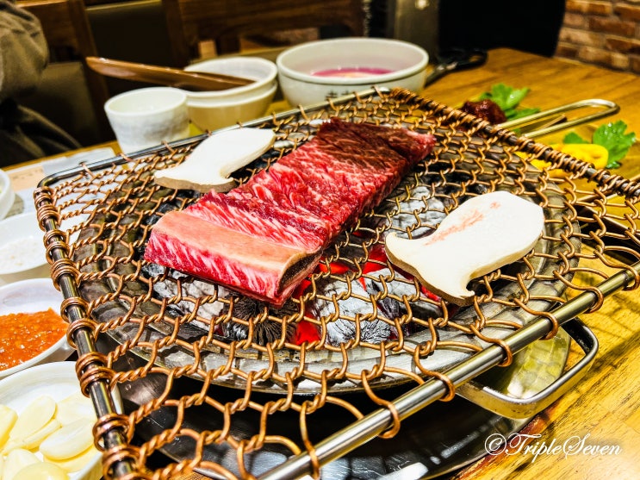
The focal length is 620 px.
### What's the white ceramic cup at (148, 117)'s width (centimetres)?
6.6cm

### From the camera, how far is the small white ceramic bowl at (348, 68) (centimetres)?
66.6cm

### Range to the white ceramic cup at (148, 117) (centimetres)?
51.1cm

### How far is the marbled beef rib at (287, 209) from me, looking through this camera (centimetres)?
38.4cm

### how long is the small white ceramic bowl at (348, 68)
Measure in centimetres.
15.2cm

